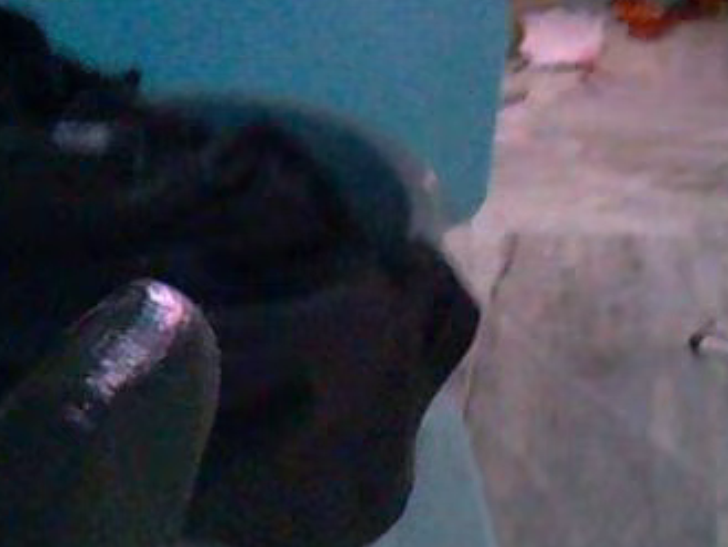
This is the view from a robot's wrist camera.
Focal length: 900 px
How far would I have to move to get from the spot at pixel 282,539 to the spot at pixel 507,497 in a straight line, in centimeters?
74.2 cm

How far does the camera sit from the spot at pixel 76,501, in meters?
0.067 m

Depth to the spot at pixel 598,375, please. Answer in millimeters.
1136 mm

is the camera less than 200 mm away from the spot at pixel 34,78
no

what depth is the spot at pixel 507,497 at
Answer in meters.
0.992 m

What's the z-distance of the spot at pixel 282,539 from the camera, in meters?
0.295 m

